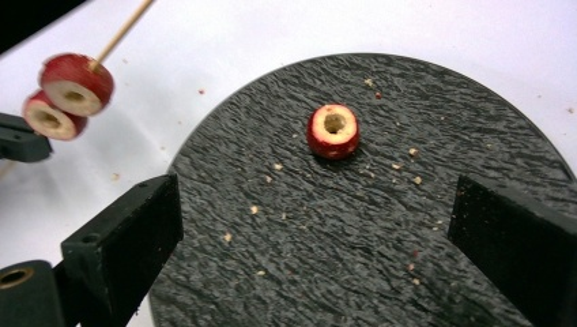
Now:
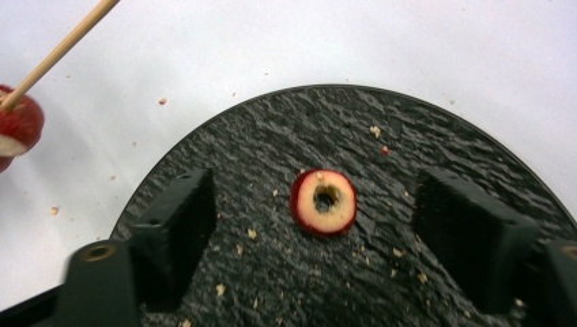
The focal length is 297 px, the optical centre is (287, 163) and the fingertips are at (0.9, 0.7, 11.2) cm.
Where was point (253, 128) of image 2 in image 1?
[272, 93]
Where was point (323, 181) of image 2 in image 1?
[331, 111]
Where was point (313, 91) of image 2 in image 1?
[318, 61]
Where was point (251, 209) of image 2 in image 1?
[275, 149]
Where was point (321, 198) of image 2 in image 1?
[331, 126]
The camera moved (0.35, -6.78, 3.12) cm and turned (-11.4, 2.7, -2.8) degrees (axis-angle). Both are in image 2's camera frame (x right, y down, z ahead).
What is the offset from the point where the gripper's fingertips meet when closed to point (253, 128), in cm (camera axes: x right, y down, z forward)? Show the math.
Same point in image 1: (272, 93)
Lens distortion: small
Without the rotation = (272, 93) rotated by (11.4, -2.7, 2.8) degrees = (262, 25)
Parallax in y = 25 - 128 = -103 px
Pixels from centre = 25 - 163 = -138 px
Depth = (focal length × move down - pixels from centre × move ahead) / parallax = (297 × (-6.78) - (-138) × 3.12) / (-103) = (-2013.66 - (-430.56)) / (-103) = -1583.1 / (-103) = 15.4 cm
Right of the camera = (x - centre x) × depth / focal length = (253 - 287) × 15.4 / 297 = -1.8 cm
Down from the camera = (y - centre y) × depth / focal length = (128 - 163) × 15.4 / 297 = -1.8 cm
Offset = (right, down, depth) - fingertips = (-1.8, -1.8, 15.4) - (0.9, 0.7, 11.2) = (-2.7, -2.5, 4.2) cm
Between the fingers? no
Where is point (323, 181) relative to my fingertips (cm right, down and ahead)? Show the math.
Same point in image 1: (331, 111)
Lens distortion: small
Without the rotation = (331, 111) rotated by (11.4, -2.7, 2.8) degrees = (323, 50)
Parallax in y = 50 - 181 = -131 px
Pixels from centre = 50 - 163 = -113 px
Depth = (focal length × move down - pixels from centre × move ahead) / parallax = (297 × (-6.78) - (-113) × 3.12) / (-131) = (-2013.66 - (-352.56)) / (-131) = -1661.1 / (-131) = 12.7 cm
Right of the camera = (x - centre x) × depth / focal length = (323 - 287) × 12.7 / 297 = 1.5 cm
Down from the camera = (y - centre y) × depth / focal length = (181 - 163) × 12.7 / 297 = 0.8 cm
Offset = (right, down, depth) - fingertips = (1.5, 0.8, 12.7) - (0.9, 0.7, 11.2) = (0.6, 0.1, 1.5) cm
Between the fingers? maybe
